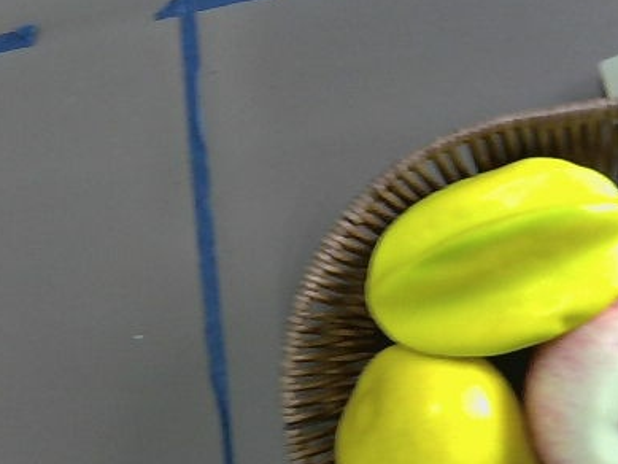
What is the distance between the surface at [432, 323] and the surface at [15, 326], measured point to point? They're about 23.7 centimeters apart.
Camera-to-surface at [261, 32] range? The camera is 36.6 centimeters from the surface at [261, 32].
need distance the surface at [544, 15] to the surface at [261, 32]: Roughly 13.4 centimeters.
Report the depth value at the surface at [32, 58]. Depth: 39.3 centimeters.
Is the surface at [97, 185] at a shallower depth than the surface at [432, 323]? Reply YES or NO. NO
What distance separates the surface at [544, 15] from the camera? About 33.8 centimeters.
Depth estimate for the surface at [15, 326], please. Roughly 39.6 centimeters.
